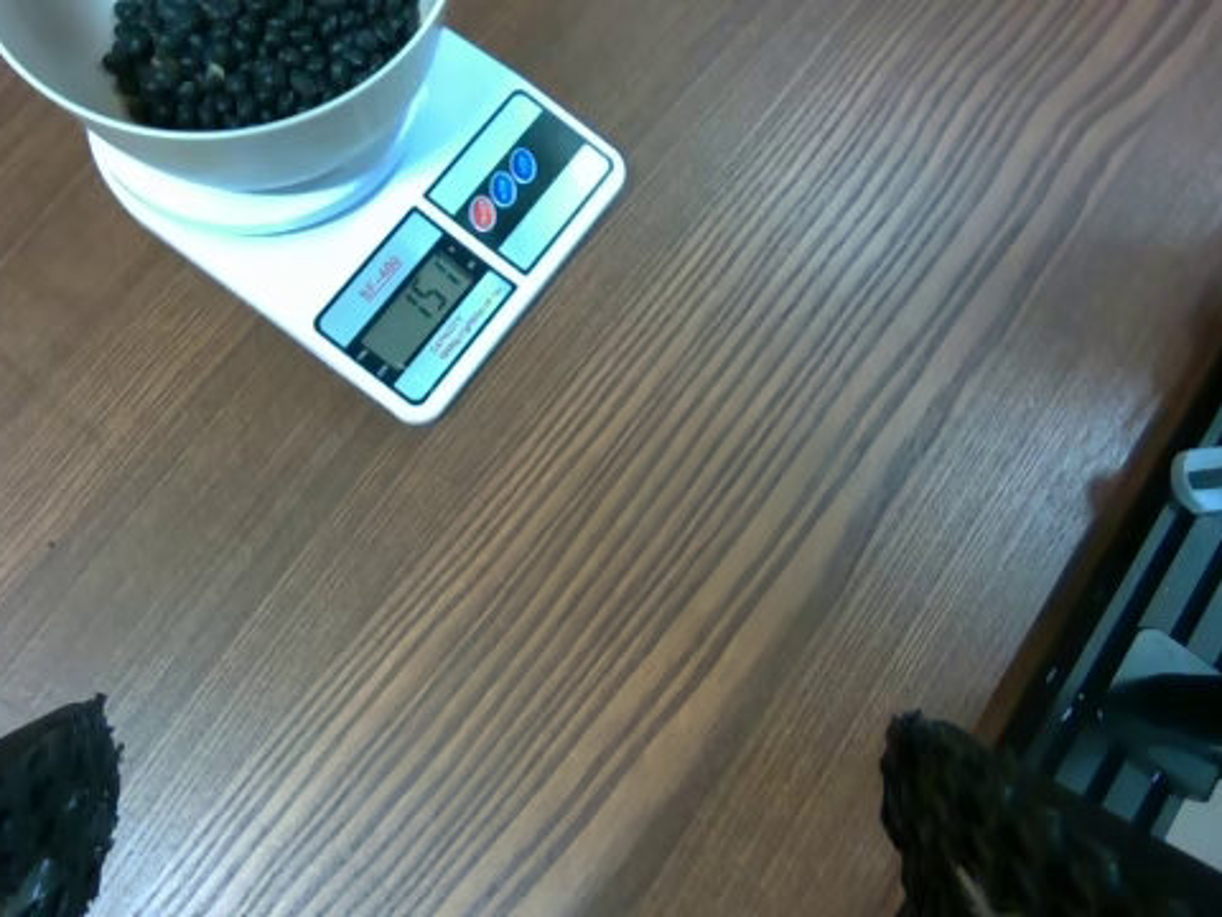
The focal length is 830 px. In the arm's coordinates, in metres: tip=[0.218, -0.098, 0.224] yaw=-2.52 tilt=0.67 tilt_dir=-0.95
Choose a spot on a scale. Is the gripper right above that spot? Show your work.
Scale: at (395, 258)
Spot straight below the gripper: (510, 675)
Error right in the image: about -0.049 m
Error up in the image: about 0.165 m
Image right, in the arm's axes = (cos(yaw), sin(yaw)) = (cos(-2.52), sin(-2.52)) = (-0.813, -0.582)
Image up, in the arm's axes = (-sin(yaw), cos(yaw)) = (0.582, -0.813)
Move = error right * image right + error up * image up = -0.049 * (-0.813, -0.582) + 0.165 * (0.582, -0.813) = (0.136, -0.106) m
Target = tip + move = (0.218, -0.098) + (0.136, -0.106) = (0.354, -0.204) m
Distance to move = sqrt(0.136^2 + (-0.106)^2) = 0.172 m
Lined up (within 0.02 m)? 0.172 >= 0.02, so no
